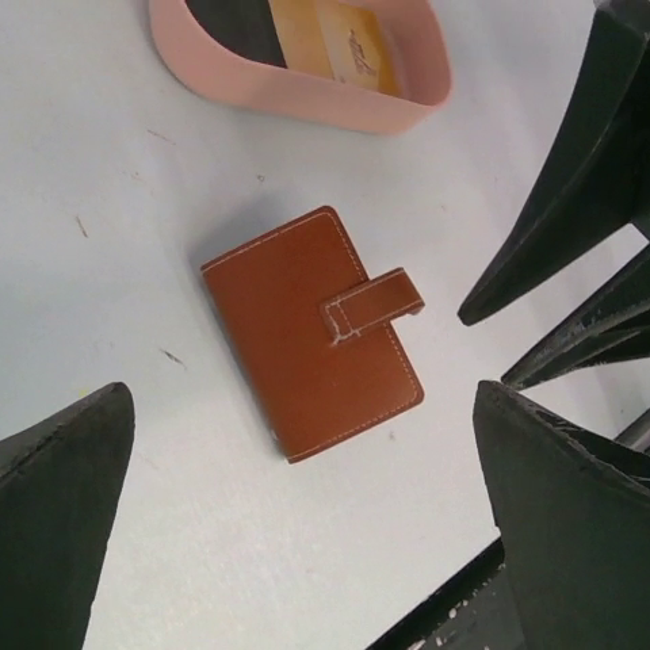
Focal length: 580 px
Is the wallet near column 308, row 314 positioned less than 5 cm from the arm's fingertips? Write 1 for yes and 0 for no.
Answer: 0
